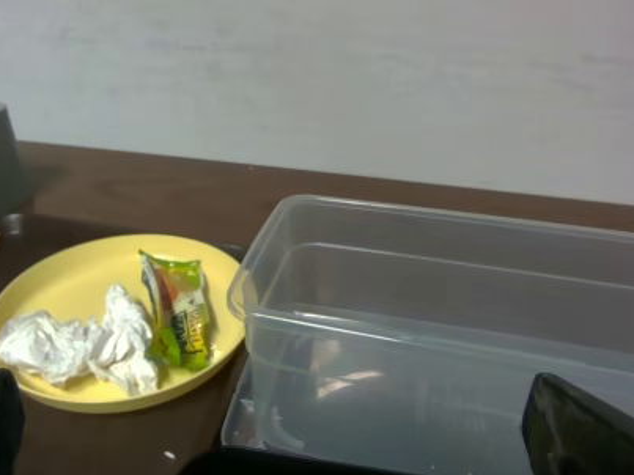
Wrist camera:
Under 96 centimeters from the camera, pixel (479, 164)? Yes
Can you tell how far pixel (291, 60) is from the camera? Reply in plain English. Depth: 57.2 centimeters.
Would you say pixel (153, 209) lies more than 29 centimeters from where the camera is? Yes
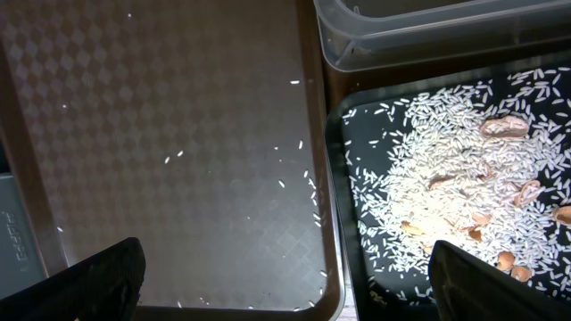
Under 9 centimeters from the camera, pixel (401, 163)? No
Can you tell how far pixel (547, 153) is from the camera? Reply in plain English. Depth: 18.9 centimeters.
Would you say pixel (237, 234) lies more than 10 centimeters from where the camera is? Yes
